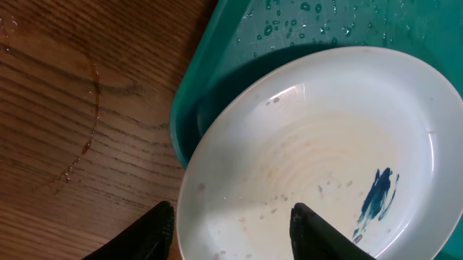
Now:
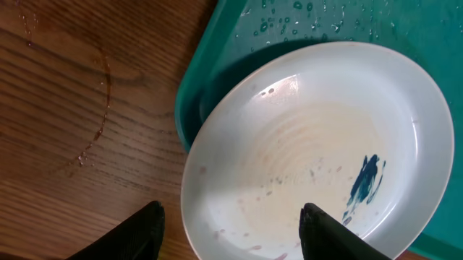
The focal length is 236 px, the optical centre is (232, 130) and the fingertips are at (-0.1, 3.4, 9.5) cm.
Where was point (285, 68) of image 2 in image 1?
[292, 76]
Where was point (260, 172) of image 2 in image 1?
[263, 189]
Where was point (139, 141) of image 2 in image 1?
[132, 155]
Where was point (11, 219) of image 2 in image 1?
out of view
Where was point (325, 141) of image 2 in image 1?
[335, 154]
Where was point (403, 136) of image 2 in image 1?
[418, 148]
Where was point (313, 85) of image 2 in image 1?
[322, 94]
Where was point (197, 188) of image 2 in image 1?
[195, 207]
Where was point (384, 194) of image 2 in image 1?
[397, 210]
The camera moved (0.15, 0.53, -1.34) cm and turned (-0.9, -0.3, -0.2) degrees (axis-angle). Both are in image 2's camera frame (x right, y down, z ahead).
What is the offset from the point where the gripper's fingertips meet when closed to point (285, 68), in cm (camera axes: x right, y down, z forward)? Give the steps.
Match in image 1: (292, 76)
Lens distortion: small
Without the rotation = (292, 76) rotated by (0.9, 0.3, 0.2) degrees = (294, 72)
Disparity in x = 294 - 285 = 9 px, too small to triangulate
Estimated depth ≈ 13.2 cm
Right of the camera = (x - centre x) · depth / focal length = (285 - 232) · 13.2 / 236 = 3.0 cm
Down from the camera = (y - centre y) · depth / focal length = (68 - 130) · 13.2 / 236 = -3.5 cm
From the fingertips = (right, down, depth) - fingertips = (3.0, -3.5, 13.2) - (-0.1, 3.4, 9.5) = (3.1, -6.9, 3.7) cm
Between the fingers? no
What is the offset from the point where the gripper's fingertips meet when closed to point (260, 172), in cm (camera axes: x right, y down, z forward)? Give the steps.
Match in image 1: (263, 189)
Lens distortion: small
Without the rotation = (263, 189) rotated by (0.9, 0.3, 0.2) degrees = (264, 185)
Disparity in y = 185 - 172 = 13 px
Pixels from centre = 185 - 130 = 55 px
Depth = (focal length · move down - pixels from centre · move ahead) / disparity = (236 · 0.53 - 55 · (-1.34)) / 13 = (125.08 - (-73.7)) / 13 = 198.78 / 13 = 15.3 cm
Right of the camera = (x - centre x) · depth / focal length = (260 - 232) · 15.3 / 236 = 1.8 cm
Down from the camera = (y - centre y) · depth / focal length = (172 - 130) · 15.3 / 236 = 2.7 cm
From the fingertips = (right, down, depth) - fingertips = (1.8, 2.7, 15.3) - (-0.1, 3.4, 9.5) = (1.9, -0.7, 5.8) cm
Between the fingers? no
